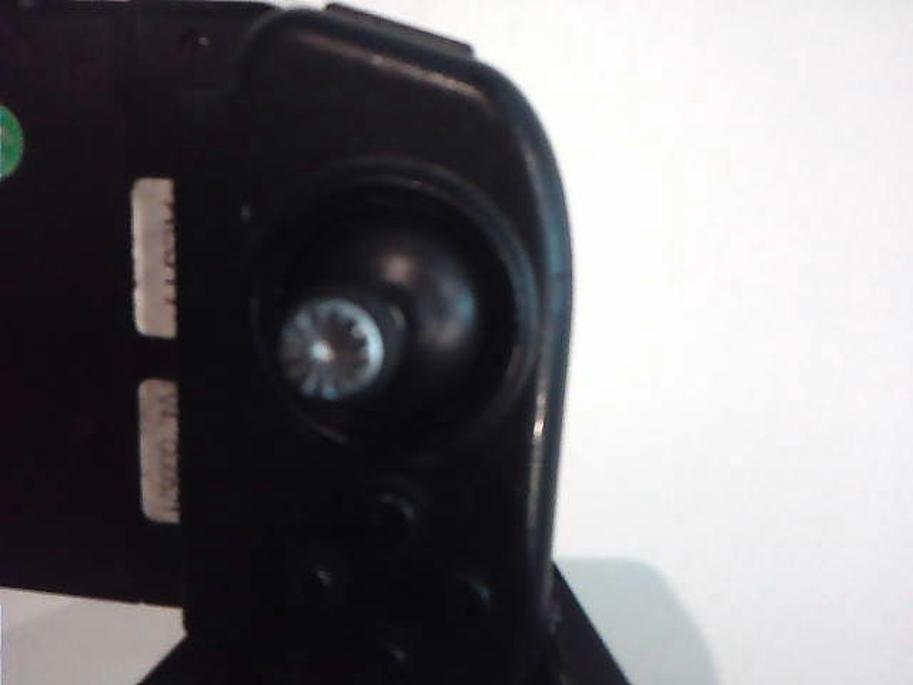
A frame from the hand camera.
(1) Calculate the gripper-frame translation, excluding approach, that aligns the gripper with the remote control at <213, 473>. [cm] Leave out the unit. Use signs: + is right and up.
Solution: (-2.1, 2.7)
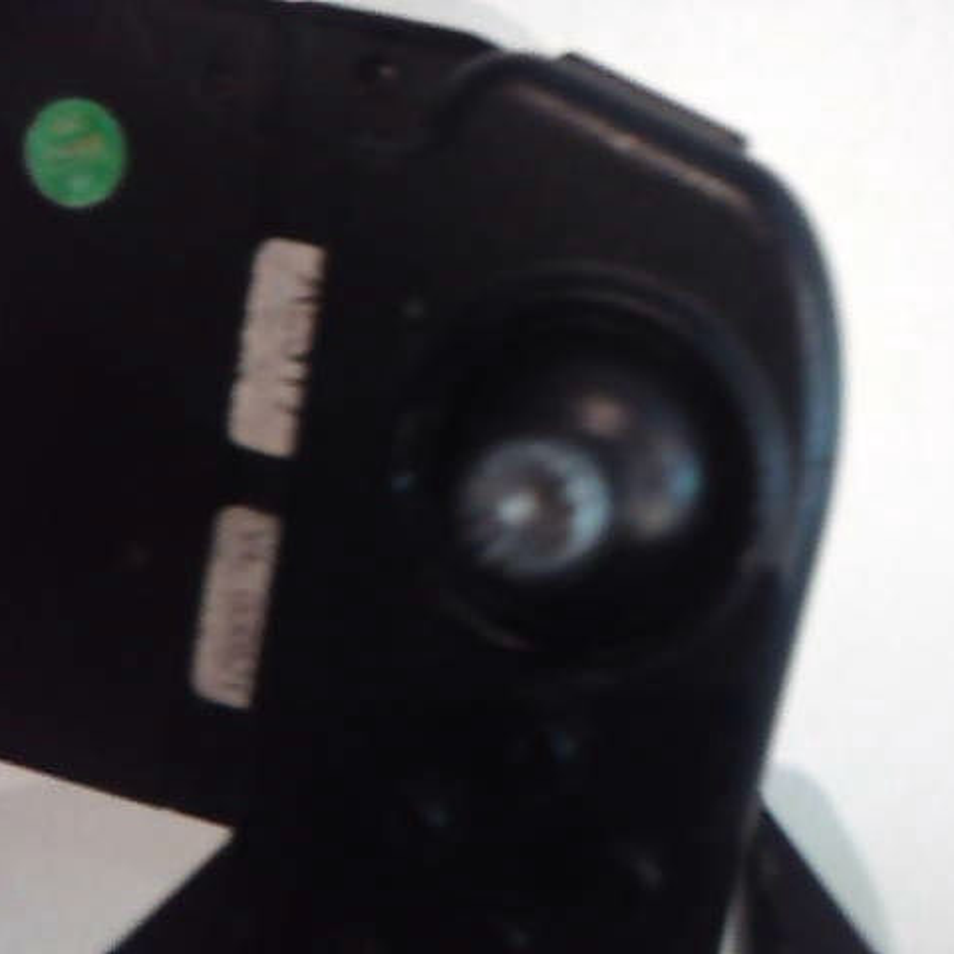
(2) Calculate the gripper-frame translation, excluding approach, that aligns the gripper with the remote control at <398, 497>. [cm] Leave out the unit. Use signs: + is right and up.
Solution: (-0.8, 4.1)
